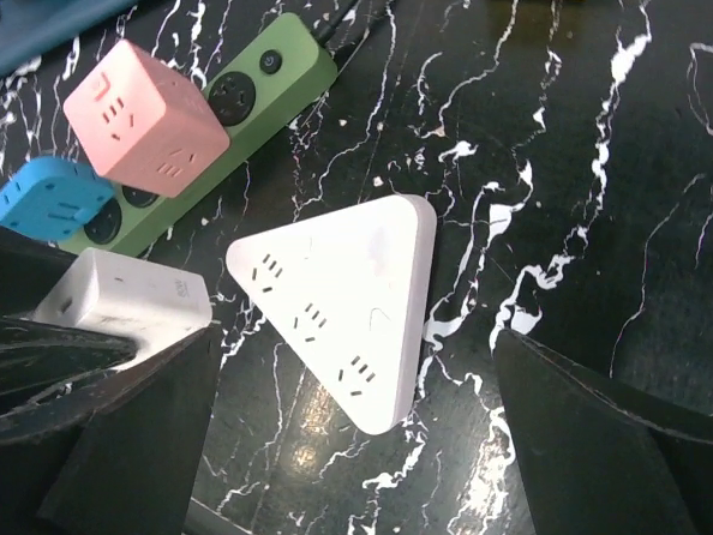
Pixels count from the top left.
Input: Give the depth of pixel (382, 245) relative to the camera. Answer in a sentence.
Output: Pixel (382, 245) appears at a camera distance of 257 mm.
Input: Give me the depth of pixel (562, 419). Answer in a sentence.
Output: Seen from the camera, pixel (562, 419) lies at a depth of 98 mm.
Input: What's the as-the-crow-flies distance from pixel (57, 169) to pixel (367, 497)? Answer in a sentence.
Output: The distance of pixel (57, 169) from pixel (367, 497) is about 284 mm.
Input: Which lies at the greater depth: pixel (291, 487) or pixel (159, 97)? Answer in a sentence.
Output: For pixel (291, 487) versus pixel (159, 97), the deeper object is pixel (291, 487).
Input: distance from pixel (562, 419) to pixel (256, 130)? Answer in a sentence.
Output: A string stretched from pixel (562, 419) to pixel (256, 130) would measure 275 mm.
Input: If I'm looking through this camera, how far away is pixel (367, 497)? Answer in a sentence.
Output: From the viewpoint of this photo, pixel (367, 497) is 293 mm away.
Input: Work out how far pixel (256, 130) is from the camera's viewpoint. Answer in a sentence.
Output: The distance between the camera and pixel (256, 130) comes out to 317 mm.
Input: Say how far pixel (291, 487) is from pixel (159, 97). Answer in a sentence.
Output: Pixel (291, 487) and pixel (159, 97) are 254 mm apart.
